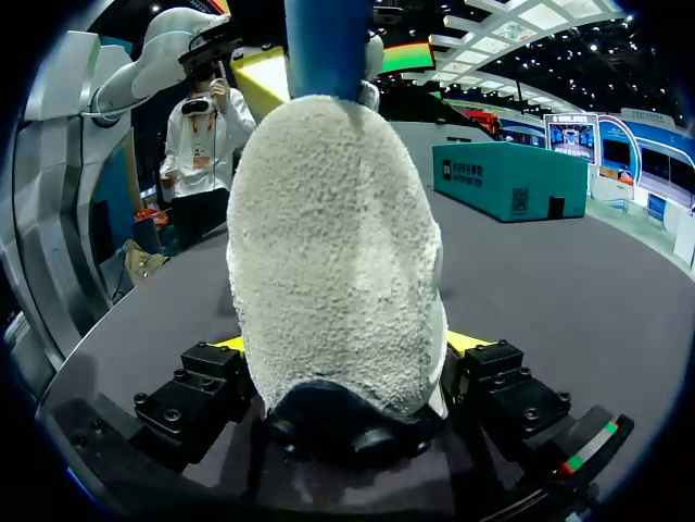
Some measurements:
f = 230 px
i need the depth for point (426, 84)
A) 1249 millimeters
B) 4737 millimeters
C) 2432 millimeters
B)
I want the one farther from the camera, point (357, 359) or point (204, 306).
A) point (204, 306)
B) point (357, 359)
A)
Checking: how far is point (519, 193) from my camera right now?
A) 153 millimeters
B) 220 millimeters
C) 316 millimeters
C)
